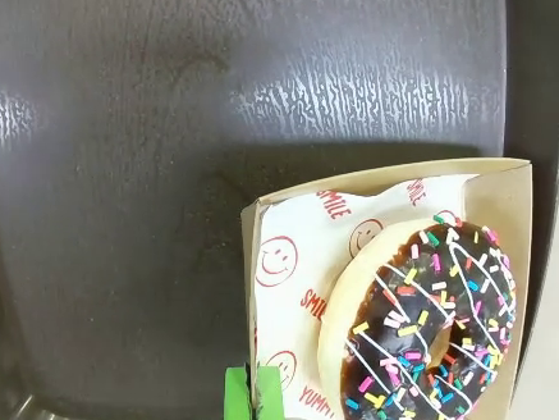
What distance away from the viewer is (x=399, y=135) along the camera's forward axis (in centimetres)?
19.7

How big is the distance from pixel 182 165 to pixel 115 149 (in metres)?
0.030

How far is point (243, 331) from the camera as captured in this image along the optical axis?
21.8 cm

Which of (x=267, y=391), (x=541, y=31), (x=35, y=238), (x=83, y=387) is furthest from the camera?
(x=83, y=387)

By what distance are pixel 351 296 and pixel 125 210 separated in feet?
0.357

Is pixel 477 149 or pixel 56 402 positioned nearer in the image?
pixel 477 149

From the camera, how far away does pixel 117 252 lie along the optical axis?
0.670 feet

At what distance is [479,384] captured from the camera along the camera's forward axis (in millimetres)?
173

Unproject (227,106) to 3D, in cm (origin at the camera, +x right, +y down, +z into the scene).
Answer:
(-2.1, -4.3, 18.9)

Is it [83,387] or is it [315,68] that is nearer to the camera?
[315,68]

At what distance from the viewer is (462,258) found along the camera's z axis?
15.9cm

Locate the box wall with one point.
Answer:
(251, 266)

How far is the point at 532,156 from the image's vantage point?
0.189 meters

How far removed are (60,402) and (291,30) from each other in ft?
0.750

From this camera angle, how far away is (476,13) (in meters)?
0.183

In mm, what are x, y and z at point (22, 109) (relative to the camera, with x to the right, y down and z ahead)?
(-114, -47, 183)

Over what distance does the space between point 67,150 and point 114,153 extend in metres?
0.022

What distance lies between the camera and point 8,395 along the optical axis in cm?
21.3

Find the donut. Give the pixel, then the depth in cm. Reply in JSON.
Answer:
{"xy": [427, 329], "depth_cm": 15.6}
